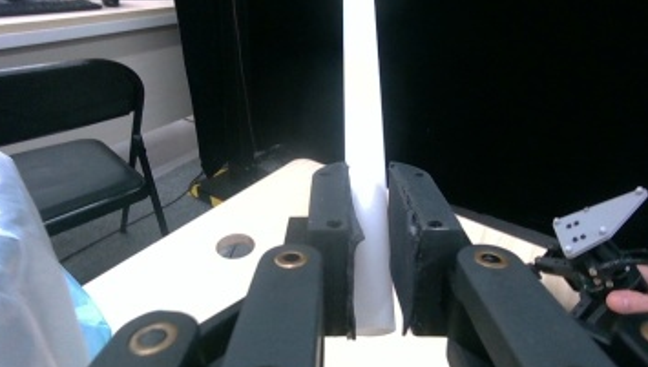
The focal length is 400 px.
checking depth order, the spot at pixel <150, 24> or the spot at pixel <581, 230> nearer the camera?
spot at pixel <581, 230>
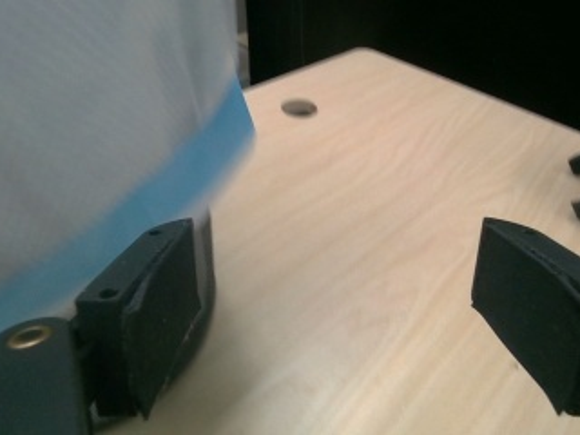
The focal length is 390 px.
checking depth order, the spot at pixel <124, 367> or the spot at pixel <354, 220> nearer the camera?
spot at pixel <124, 367>
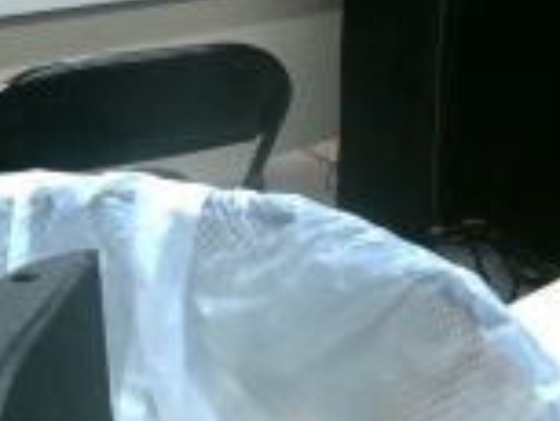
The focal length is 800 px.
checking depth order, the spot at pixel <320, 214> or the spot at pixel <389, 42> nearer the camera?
spot at pixel <320, 214>
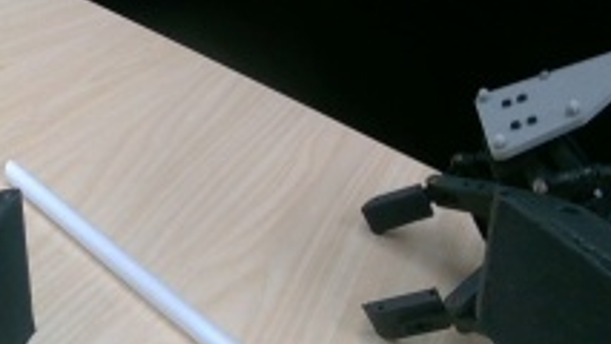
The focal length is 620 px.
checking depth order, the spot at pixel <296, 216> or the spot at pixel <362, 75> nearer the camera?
spot at pixel <296, 216>
